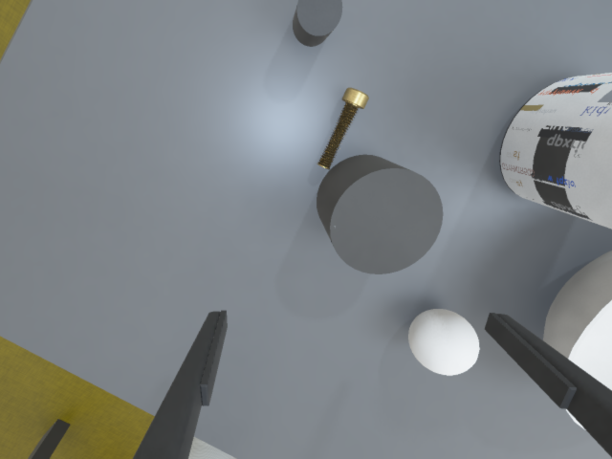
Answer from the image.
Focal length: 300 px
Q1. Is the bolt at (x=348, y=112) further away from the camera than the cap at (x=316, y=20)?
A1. Yes

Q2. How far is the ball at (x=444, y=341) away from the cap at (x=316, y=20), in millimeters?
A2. About 180 mm

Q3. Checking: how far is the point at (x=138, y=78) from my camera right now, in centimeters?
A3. About 14.5 cm

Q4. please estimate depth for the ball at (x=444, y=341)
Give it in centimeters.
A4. About 18.7 cm

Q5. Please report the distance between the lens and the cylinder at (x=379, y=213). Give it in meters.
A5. About 0.143 m

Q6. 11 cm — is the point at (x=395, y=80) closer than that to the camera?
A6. No

